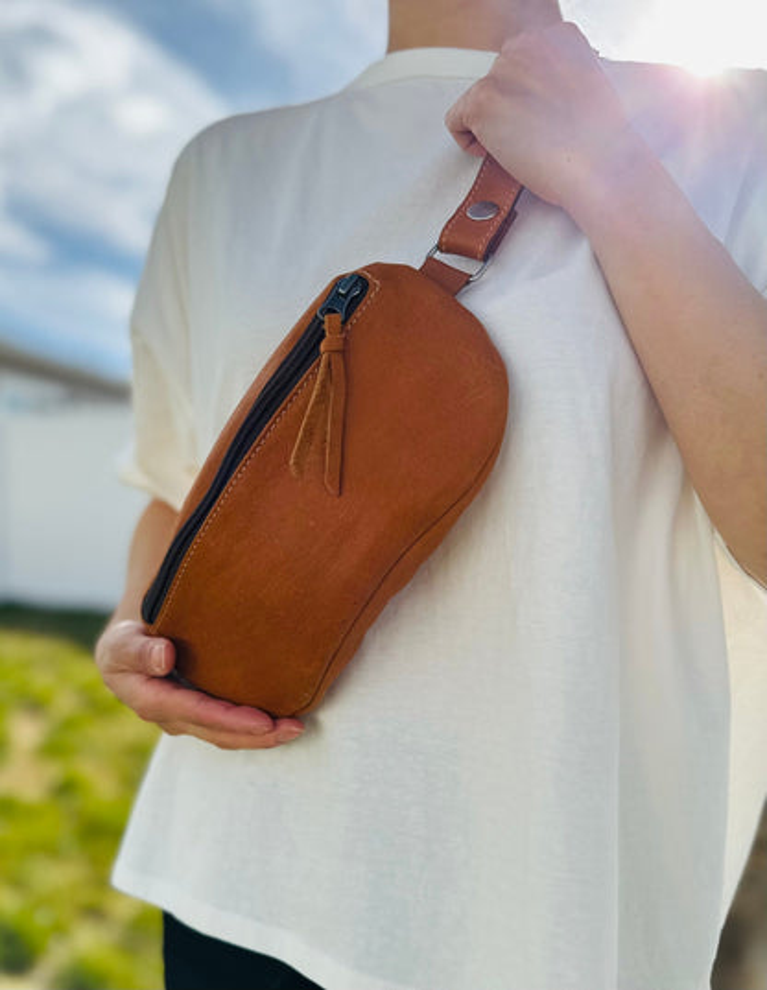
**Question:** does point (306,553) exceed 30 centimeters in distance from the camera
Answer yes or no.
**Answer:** yes

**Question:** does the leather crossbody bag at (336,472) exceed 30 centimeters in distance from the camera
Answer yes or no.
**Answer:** yes

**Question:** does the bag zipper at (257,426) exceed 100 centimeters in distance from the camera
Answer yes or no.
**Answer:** no

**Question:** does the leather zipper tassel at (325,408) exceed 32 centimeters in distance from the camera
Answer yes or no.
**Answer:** yes

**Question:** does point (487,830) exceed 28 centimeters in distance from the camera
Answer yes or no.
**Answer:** yes

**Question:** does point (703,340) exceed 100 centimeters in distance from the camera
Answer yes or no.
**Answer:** no

